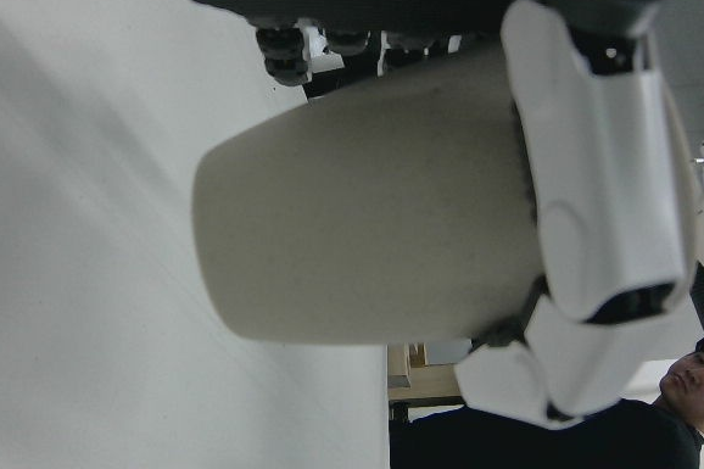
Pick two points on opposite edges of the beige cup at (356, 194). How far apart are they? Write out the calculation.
Actual span ≈ 5.5 cm
Opposite edges: (337, 92), (385, 342)
Span in the image = √((385 - 337)² + (342 - 92)²) = 255 px
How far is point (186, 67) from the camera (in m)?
0.406
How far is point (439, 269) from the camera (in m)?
0.105
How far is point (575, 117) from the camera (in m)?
0.075
